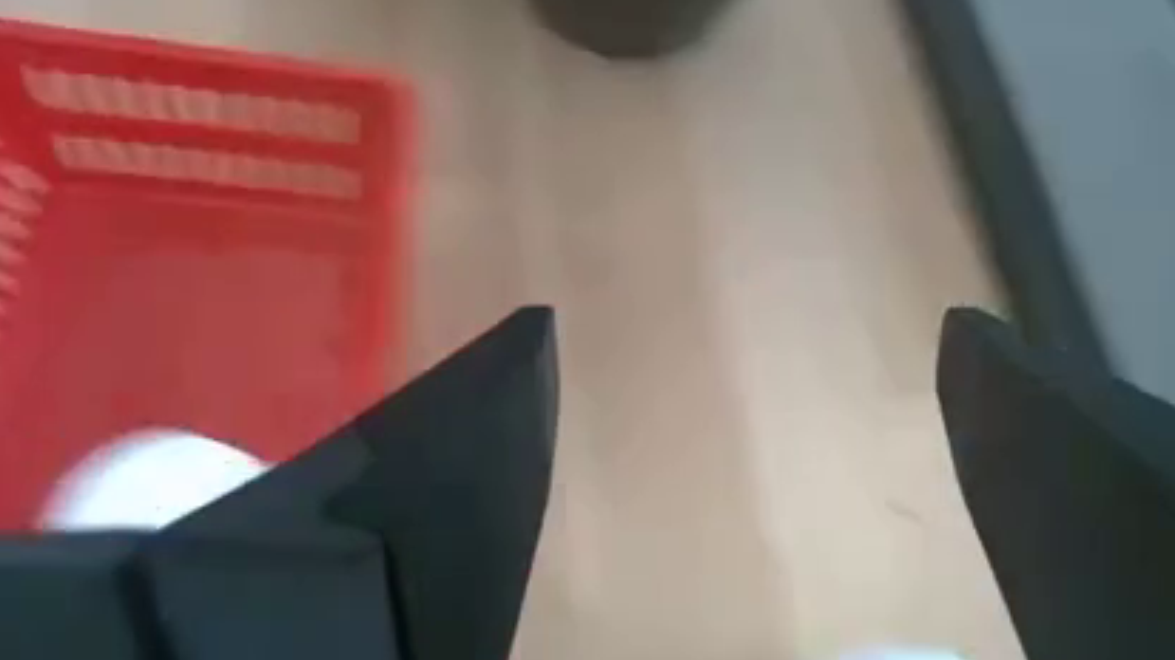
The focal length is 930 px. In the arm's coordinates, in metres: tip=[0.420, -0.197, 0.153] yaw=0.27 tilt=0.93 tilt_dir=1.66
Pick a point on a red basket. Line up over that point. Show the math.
Red basket: at (118, 263)
Spot straight below the gripper: (552, 594)
Error right in the picture ~ -0.126 m
Error up in the picture ~ 0.077 m
Picture right, in the arm's axes = (cos(yaw), sin(yaw)) = (cos(0.27), sin(0.27)) = (0.964, 0.267)
Picture up, in the arm's axes = (-sin(yaw), cos(yaw)) = (-0.267, 0.964)
Move = error right * picture right + error up * picture up = -0.126 * (0.964, 0.267) + 0.077 * (-0.267, 0.964) = (-0.142, 0.041) m
Goal = tip + move = (0.420, -0.197) + (-0.142, 0.041) = (0.278, -0.156) m
Distance to move = sqrt((-0.142)**2 + 0.041**2) = 0.148 m
Lined up already (within 0.02 m)? 0.148 >= 0.02, so no
